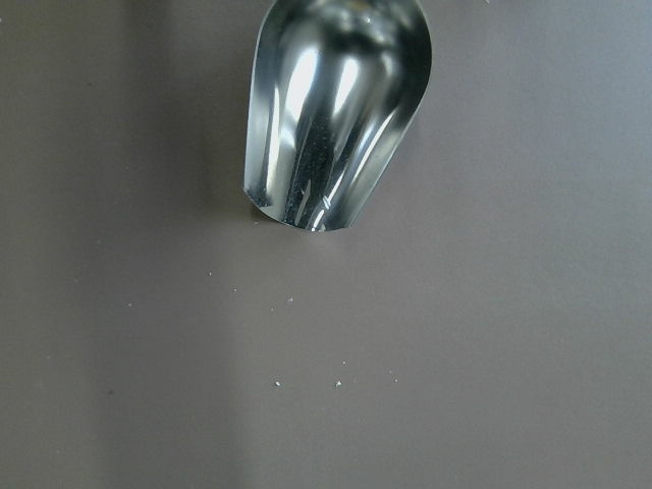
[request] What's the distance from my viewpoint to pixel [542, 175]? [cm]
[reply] approximately 30.6 centimetres
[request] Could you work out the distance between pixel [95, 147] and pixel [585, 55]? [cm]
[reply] approximately 31.6 centimetres
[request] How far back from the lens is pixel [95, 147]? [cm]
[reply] approximately 29.2 centimetres
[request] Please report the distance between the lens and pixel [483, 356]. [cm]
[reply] approximately 31.2 centimetres
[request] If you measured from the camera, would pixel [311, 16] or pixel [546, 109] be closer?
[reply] pixel [311, 16]
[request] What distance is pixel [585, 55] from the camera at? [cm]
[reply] approximately 30.3 centimetres
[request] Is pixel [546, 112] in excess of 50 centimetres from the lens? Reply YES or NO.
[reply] NO
